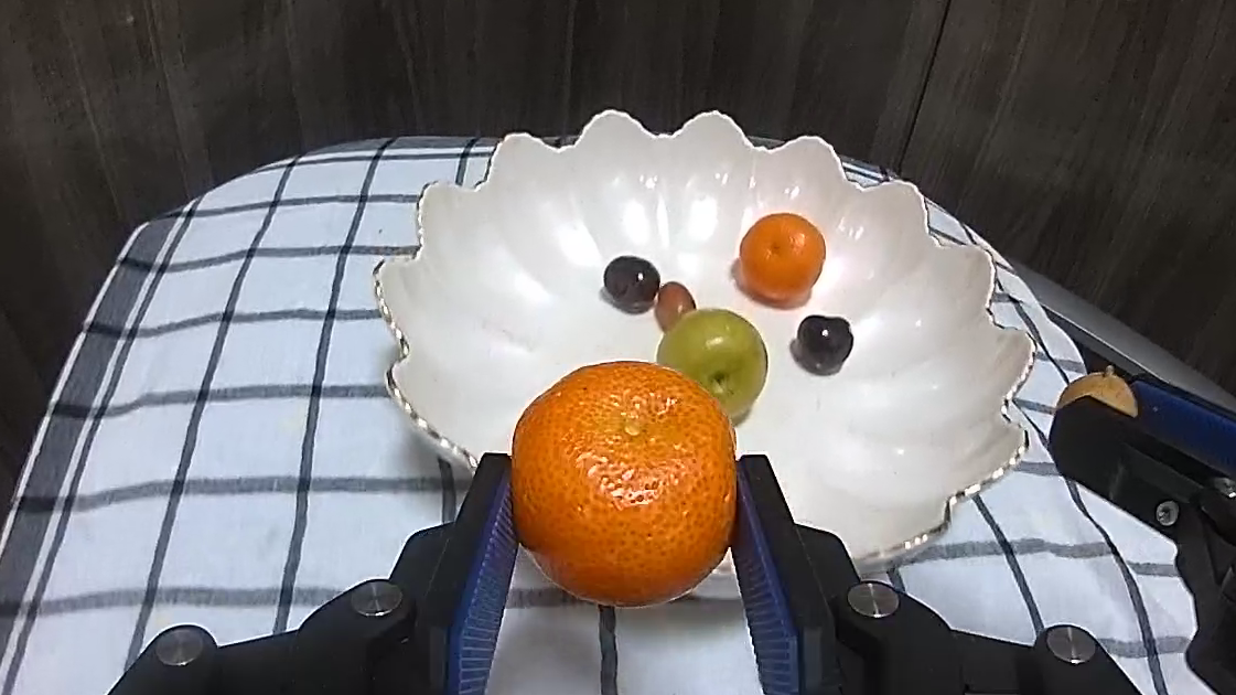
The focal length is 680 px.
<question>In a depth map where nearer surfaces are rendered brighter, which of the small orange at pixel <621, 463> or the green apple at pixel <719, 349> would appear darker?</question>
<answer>The green apple.</answer>
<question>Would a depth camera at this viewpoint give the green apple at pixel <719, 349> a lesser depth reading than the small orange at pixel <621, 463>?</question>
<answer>No.</answer>
